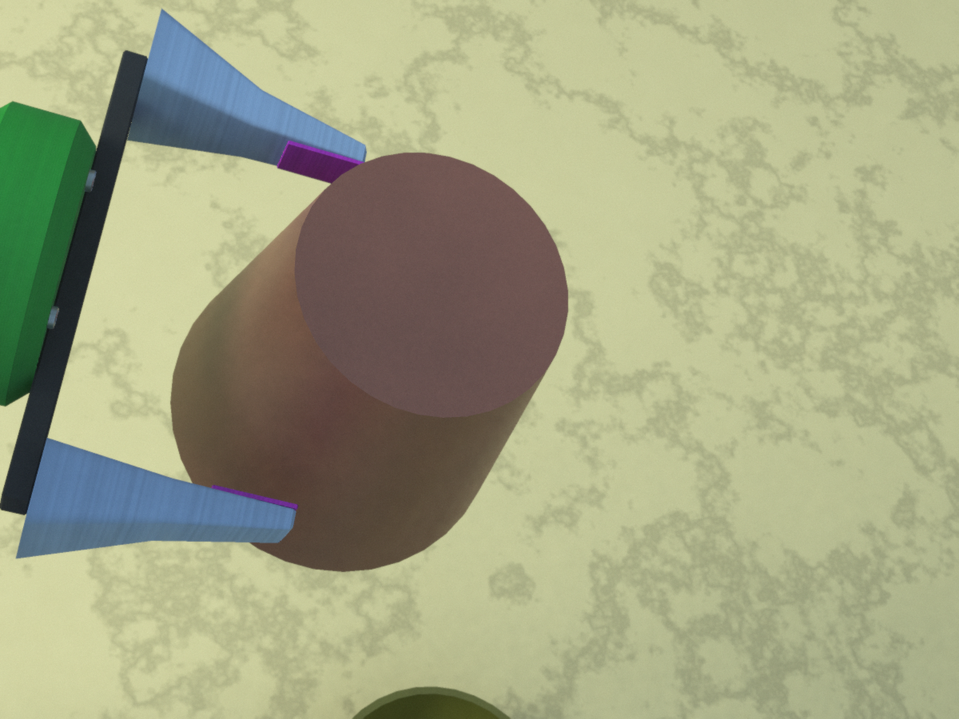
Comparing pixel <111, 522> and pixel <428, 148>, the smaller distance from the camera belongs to pixel <111, 522>.
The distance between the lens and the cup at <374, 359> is 32.7 centimeters.
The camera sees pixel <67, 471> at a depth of 32.7 centimeters.
